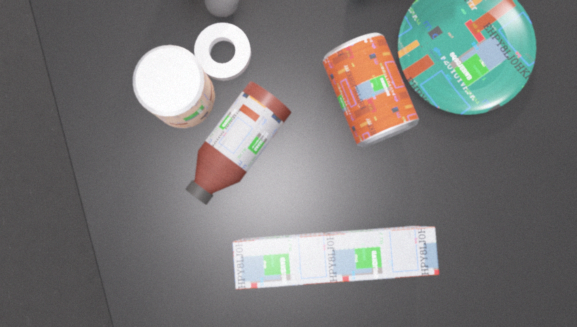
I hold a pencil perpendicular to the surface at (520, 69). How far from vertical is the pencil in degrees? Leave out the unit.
22
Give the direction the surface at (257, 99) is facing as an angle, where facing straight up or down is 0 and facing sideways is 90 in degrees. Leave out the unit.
14
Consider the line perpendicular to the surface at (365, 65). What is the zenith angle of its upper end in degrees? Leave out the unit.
1
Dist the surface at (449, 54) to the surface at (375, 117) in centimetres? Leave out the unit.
14
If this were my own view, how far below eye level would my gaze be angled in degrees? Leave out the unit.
86
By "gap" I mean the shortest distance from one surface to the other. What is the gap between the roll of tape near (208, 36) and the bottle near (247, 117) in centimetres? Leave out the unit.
2
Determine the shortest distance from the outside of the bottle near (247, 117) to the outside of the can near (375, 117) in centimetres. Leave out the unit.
5
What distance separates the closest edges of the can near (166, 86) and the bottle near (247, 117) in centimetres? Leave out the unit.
2
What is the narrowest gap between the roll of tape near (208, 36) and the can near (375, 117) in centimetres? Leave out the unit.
9
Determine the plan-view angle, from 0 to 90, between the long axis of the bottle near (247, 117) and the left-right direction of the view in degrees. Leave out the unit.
53
